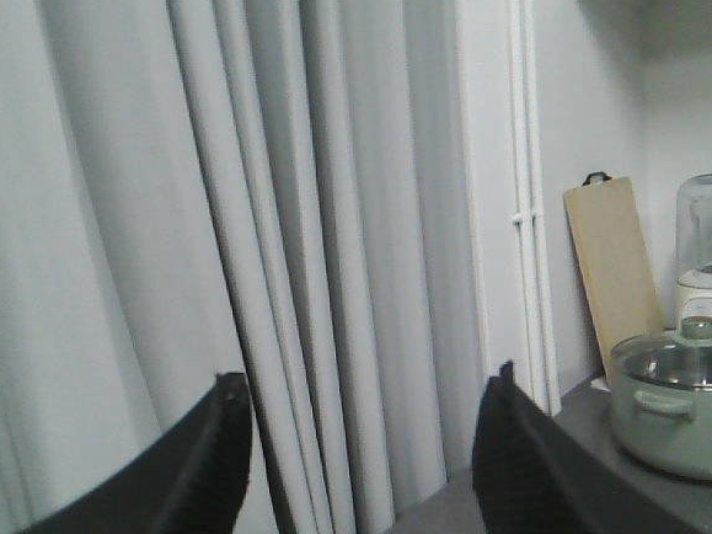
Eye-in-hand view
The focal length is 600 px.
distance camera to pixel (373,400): 32 inches.
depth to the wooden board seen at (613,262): 47 inches.
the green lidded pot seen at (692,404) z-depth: 30 inches.
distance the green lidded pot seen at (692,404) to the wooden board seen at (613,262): 18 inches.
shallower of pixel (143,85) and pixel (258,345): Pixel (143,85).
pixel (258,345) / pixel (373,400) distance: 8 inches.
